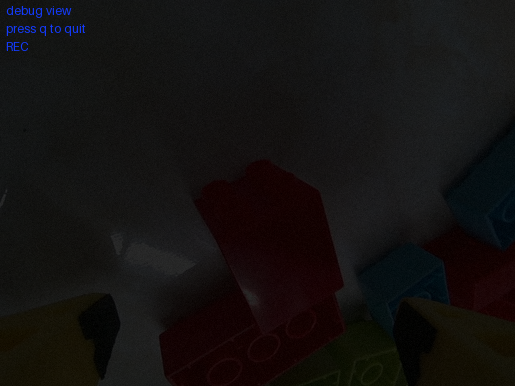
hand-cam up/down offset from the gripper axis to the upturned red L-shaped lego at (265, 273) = Up by 0.013 m.
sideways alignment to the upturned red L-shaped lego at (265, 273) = Right by 0.003 m.
